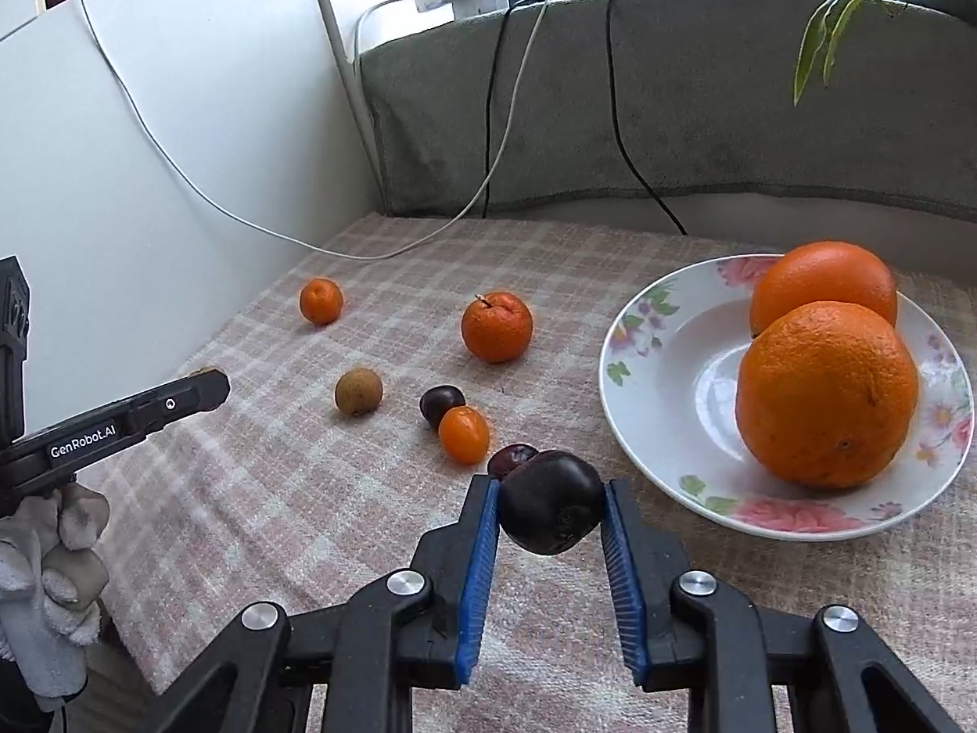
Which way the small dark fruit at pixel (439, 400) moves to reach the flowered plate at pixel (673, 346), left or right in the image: right.
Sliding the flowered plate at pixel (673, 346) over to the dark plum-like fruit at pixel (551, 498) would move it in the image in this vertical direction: down.
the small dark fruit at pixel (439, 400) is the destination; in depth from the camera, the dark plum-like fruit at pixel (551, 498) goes farther
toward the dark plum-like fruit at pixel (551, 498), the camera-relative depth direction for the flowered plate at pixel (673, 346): closer
